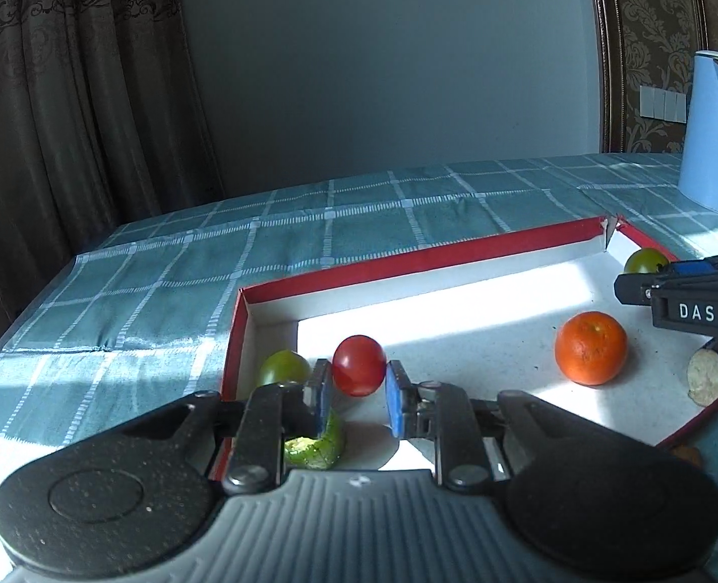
Q1. Where along the depth axis is the green tomato at [283, 368], counting from the camera?
A1. Roughly 182 millimeters.

Q2. please estimate depth for the small red tomato at [360, 372]
A2. Maybe 144 millimeters.

Q3. How far does the camera sit from the point at [474, 217]?
A3. 383 millimeters from the camera.

Q4. How far does the red-rimmed white tray at [420, 258] lie from the point of view of this shot?
A4. It's roughly 265 millimeters from the lens.

Q5. is the point at [196, 100] nearer to camera compared to the orange at [592, 354]
A5. No.

